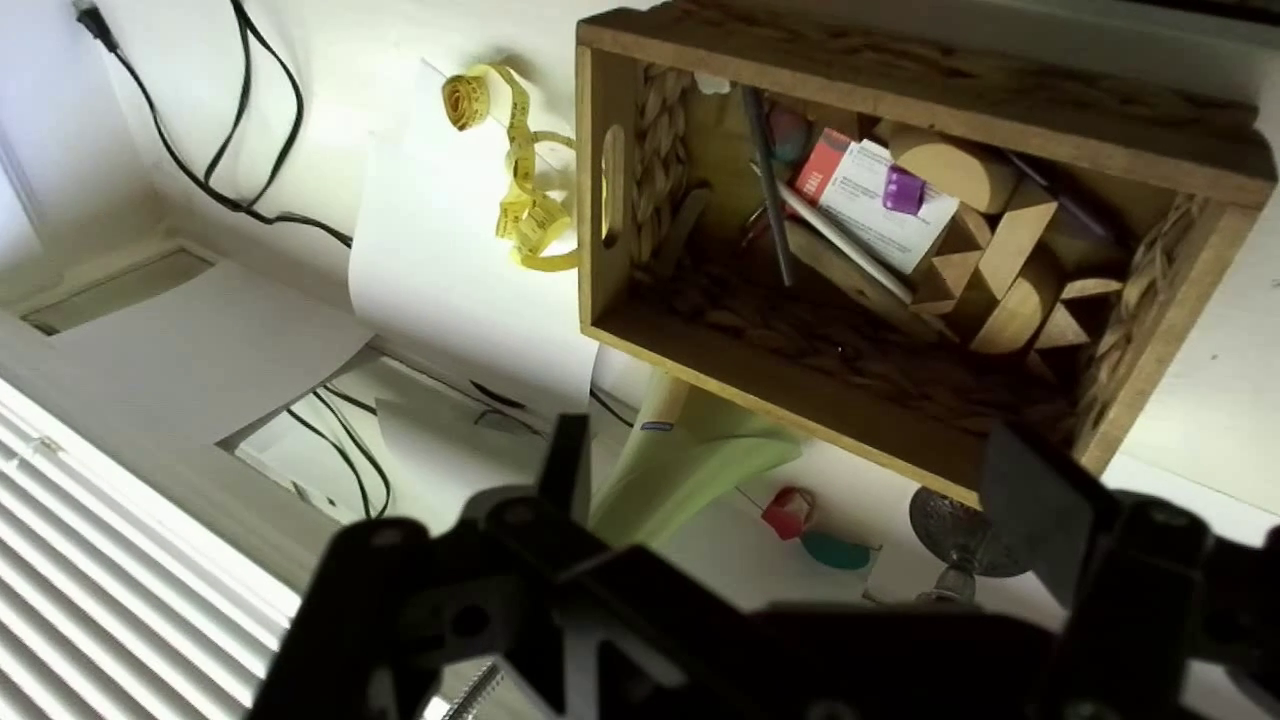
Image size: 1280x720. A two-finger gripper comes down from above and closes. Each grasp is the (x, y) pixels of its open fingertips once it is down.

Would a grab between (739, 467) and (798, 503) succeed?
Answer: No

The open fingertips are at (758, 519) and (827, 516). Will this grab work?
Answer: Yes

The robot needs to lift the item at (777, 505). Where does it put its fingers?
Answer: [[759, 493], [819, 529]]

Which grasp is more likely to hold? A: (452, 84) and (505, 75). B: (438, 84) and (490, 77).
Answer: B

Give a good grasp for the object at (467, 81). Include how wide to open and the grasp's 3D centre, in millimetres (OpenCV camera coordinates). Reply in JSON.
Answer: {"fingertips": [[434, 103], [505, 94]], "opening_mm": 77, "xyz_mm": [-137, -206, 572]}

